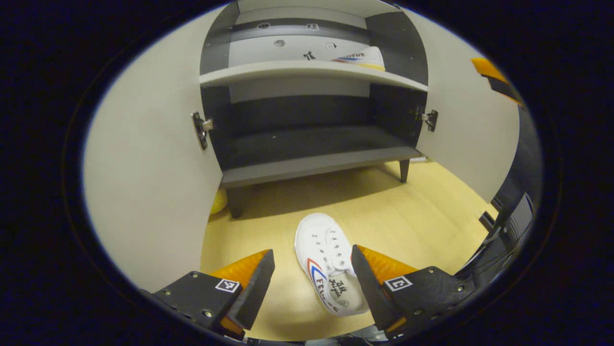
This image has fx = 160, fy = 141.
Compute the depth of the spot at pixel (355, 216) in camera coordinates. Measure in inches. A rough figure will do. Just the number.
12
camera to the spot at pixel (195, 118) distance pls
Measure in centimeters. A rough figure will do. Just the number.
14
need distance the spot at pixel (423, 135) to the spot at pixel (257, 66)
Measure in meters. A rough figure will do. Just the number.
0.38
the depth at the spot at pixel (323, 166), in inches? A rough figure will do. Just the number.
10
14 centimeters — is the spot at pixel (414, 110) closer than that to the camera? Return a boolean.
false
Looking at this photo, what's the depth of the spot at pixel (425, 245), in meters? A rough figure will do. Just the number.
0.22
